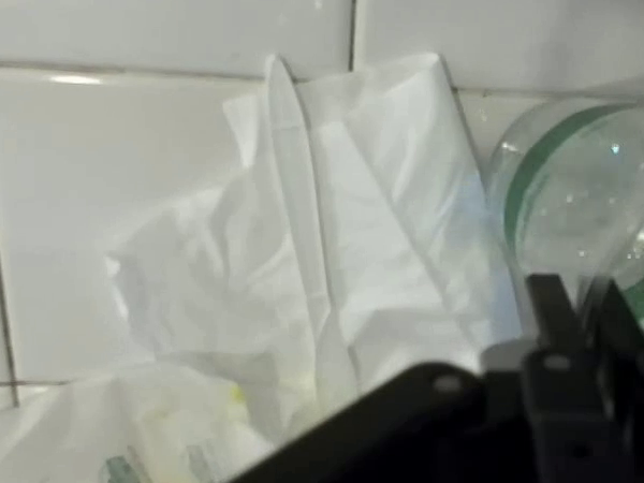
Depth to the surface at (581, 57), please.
244 mm
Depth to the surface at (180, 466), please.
302 mm
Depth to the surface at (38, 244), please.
273 mm
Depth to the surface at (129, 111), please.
254 mm
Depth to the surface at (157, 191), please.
265 mm
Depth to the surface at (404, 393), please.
116 mm
